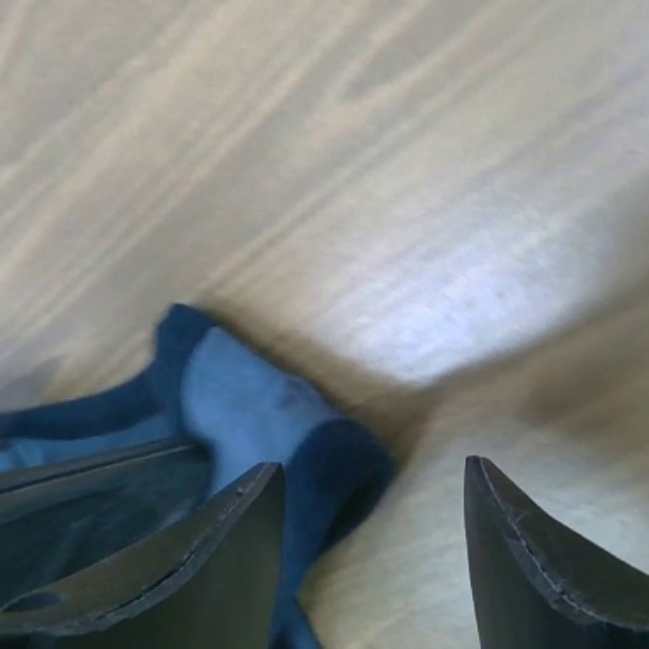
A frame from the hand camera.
**Question:** What is the fingertip distance to the navy cloth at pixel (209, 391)? Measure in metres.
**Answer:** 0.067 m

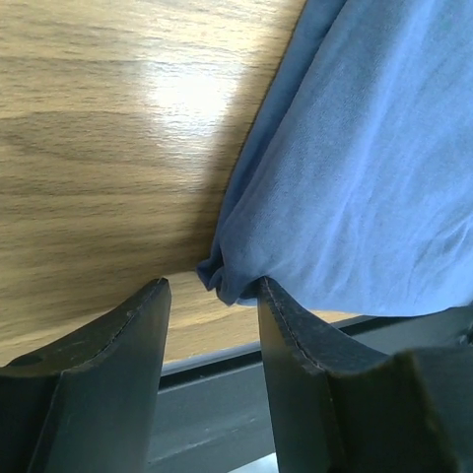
**Question:** What is the fingertip distance to the blue cloth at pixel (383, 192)? Measure in metres.
**Answer:** 0.081 m

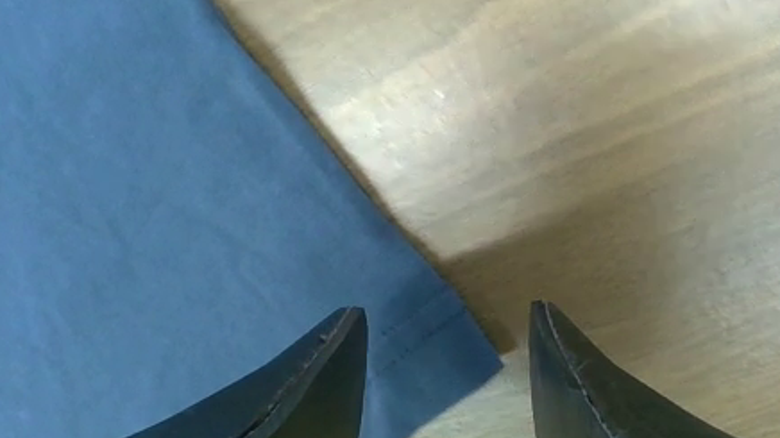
**Question:** What is the fingertip distance to the blue cloth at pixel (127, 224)? Measure in metres.
**Answer:** 0.094 m

